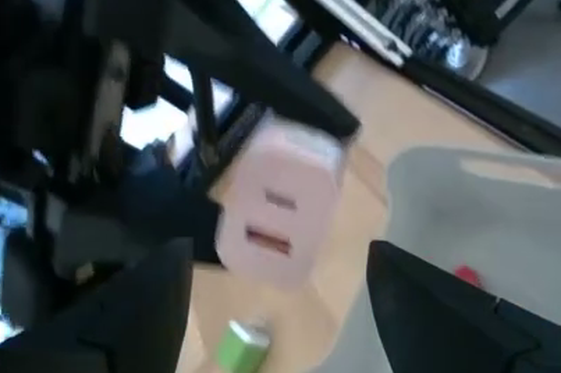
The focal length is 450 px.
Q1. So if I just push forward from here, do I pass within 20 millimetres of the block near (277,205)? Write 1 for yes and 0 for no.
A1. 1

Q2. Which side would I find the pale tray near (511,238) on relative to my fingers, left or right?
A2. Right.

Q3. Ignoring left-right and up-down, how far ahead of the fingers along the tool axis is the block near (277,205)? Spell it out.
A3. Ten millimetres.

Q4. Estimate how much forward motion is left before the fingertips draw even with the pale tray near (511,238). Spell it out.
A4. One hundred seventy-three millimetres.

